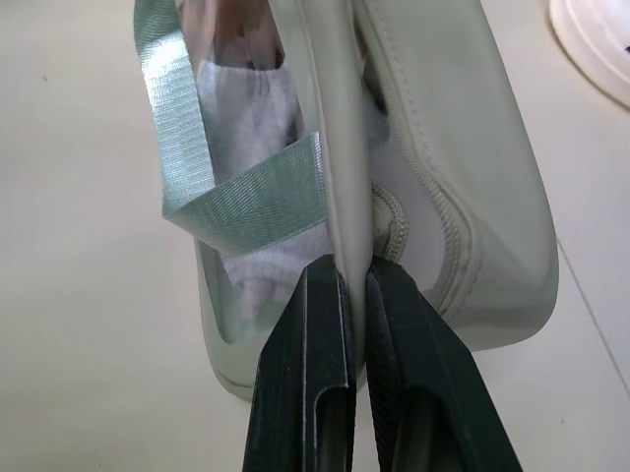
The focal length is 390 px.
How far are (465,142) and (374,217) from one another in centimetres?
3.7

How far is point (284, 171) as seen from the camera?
0.094 metres

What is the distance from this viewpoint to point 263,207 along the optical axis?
0.104 metres

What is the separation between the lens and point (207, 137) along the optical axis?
146 mm

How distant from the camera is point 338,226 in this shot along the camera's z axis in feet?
0.267

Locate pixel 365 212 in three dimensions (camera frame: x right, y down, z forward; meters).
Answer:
(0.012, -0.004, 0.082)

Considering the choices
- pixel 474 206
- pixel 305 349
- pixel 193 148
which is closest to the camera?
pixel 305 349

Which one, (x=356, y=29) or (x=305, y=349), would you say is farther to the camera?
(x=356, y=29)

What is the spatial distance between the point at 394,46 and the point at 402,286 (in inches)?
2.54

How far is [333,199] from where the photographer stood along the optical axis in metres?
0.082

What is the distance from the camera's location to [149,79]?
0.485 feet

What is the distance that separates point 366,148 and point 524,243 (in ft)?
0.158

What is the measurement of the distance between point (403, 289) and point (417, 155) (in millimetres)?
39

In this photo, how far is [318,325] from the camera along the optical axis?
0.219 ft

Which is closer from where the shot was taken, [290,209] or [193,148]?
[290,209]

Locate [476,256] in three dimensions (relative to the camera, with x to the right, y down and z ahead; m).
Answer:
(0.039, 0.005, 0.092)

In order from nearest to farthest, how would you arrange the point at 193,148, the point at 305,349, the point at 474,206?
the point at 305,349
the point at 474,206
the point at 193,148

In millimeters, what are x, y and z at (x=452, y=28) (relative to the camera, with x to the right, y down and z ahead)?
(41, -59, 110)

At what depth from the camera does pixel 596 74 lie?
15.06 inches

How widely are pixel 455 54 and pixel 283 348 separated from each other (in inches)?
3.71

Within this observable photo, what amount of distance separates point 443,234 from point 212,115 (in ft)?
0.343

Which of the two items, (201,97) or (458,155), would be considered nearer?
(458,155)

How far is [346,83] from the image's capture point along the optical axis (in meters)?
0.083
